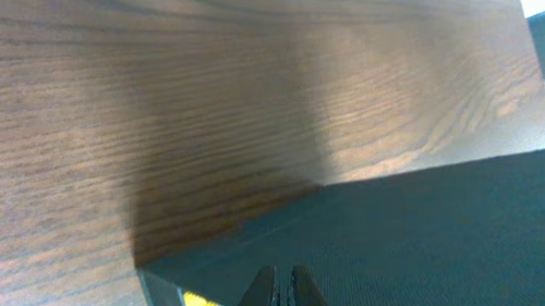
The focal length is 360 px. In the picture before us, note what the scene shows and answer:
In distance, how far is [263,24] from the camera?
1.193 feet

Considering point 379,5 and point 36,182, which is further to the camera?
point 379,5

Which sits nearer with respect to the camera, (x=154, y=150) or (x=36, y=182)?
(x=36, y=182)

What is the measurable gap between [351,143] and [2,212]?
1.056 ft

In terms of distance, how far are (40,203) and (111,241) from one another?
5.3 centimetres

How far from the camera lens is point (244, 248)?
235 millimetres

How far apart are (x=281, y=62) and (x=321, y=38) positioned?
69 millimetres

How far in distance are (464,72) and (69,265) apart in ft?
1.973

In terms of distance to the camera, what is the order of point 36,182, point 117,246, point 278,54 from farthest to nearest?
point 278,54
point 117,246
point 36,182

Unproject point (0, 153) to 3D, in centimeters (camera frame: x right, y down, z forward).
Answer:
(-17.6, 0.0, 23.2)

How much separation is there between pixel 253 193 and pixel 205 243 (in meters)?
0.065

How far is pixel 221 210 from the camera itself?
308 millimetres

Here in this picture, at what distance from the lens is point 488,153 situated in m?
0.580

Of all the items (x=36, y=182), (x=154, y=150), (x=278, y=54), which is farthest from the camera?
(x=278, y=54)

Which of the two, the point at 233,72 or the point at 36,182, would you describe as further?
the point at 233,72

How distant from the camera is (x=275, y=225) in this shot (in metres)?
0.273

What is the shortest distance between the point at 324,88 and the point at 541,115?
606 millimetres

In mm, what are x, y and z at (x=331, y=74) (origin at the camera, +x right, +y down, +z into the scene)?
(68, -90, 406)

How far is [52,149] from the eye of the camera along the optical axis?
0.248 m

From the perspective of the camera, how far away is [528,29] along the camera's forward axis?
750mm

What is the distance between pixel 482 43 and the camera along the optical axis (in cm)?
62.3

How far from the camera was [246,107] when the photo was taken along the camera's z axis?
33.8cm

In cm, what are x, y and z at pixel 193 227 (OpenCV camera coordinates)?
(-6.5, 6.1, 29.3)
